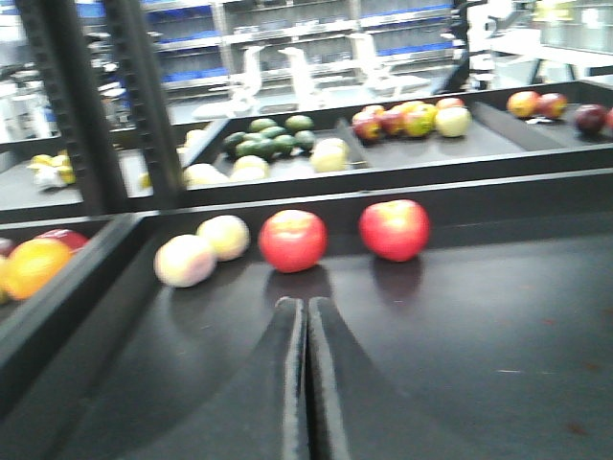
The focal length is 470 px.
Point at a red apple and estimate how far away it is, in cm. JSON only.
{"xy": [395, 227], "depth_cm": 68.7}
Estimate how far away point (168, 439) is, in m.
0.062
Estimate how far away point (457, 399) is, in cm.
46.0
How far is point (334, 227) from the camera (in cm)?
83.0
